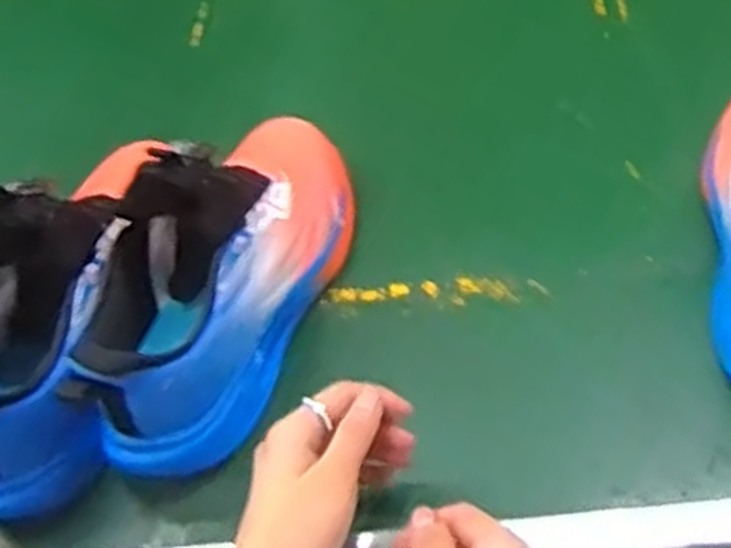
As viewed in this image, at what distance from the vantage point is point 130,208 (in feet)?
2.04

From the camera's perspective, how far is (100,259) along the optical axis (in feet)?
2.04

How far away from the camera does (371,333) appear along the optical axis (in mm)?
673

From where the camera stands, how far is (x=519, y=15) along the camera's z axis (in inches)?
33.43

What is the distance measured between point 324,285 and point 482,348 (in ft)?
0.40

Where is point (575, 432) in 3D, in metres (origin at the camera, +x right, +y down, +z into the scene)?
(0.135, 0.100, 0.620)

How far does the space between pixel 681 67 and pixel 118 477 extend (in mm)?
528

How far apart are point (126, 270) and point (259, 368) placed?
10.3 centimetres

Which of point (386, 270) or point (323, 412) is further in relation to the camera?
point (386, 270)

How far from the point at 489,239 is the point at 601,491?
0.647 ft

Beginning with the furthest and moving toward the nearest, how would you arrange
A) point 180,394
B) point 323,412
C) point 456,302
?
point 456,302 > point 180,394 > point 323,412

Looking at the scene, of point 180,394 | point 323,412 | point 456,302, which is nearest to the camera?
point 323,412

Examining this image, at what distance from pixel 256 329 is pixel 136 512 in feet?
0.41

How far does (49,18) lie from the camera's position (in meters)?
1.14

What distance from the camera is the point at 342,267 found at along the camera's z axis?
704 millimetres

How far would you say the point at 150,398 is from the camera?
577 millimetres

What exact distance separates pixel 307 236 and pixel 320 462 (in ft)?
0.66

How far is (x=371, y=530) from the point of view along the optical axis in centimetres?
60.0

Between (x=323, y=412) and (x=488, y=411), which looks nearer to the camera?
(x=323, y=412)

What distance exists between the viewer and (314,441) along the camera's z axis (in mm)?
525

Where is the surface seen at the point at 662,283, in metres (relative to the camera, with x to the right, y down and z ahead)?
(0.204, 0.008, 0.648)

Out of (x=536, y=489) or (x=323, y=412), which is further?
(x=536, y=489)

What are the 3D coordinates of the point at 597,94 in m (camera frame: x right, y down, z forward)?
(0.189, -0.146, 0.762)
